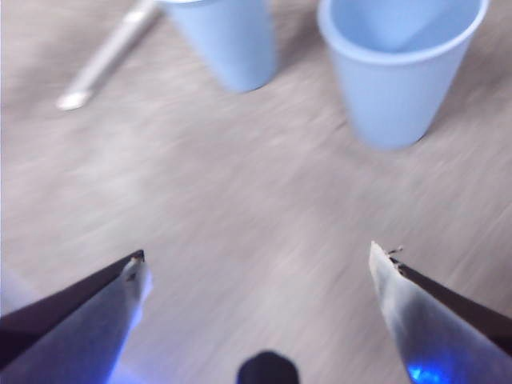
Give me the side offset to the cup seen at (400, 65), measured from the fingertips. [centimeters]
Right 7.0 centimeters
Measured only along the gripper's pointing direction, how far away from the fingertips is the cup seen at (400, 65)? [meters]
0.077 meters
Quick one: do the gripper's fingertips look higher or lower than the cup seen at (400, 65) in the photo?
Lower
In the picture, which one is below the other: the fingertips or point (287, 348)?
Point (287, 348)
